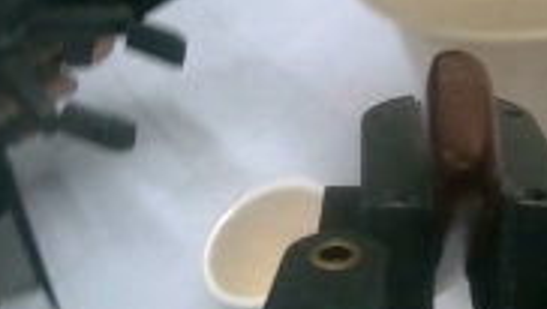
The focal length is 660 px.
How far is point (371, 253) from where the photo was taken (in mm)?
72

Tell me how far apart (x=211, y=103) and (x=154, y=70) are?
88mm

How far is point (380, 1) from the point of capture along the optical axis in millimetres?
245

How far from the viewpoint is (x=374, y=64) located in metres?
0.45

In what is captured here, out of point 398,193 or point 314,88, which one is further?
point 314,88

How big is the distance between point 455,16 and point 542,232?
0.15m

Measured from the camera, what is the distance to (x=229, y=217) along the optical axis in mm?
300

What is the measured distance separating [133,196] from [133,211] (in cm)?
1.5

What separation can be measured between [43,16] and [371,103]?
0.677 ft

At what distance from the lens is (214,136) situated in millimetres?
467

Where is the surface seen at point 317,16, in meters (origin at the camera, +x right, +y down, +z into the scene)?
(0.036, -0.111, 0.521)

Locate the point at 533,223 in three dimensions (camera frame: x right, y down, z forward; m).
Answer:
(0.031, 0.008, 0.074)

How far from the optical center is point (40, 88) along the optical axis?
1.290ft

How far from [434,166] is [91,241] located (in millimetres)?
389

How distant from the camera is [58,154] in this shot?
529mm

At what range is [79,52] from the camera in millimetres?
431

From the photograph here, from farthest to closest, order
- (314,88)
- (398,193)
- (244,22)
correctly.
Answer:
1. (244,22)
2. (314,88)
3. (398,193)

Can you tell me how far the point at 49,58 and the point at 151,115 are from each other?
0.10 m

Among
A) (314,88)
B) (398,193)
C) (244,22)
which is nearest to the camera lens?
(398,193)

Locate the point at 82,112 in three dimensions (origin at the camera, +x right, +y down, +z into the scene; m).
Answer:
(-0.104, -0.024, 0.387)

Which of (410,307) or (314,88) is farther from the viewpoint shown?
(314,88)

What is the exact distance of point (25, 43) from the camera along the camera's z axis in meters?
0.41

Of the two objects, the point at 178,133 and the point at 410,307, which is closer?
the point at 410,307
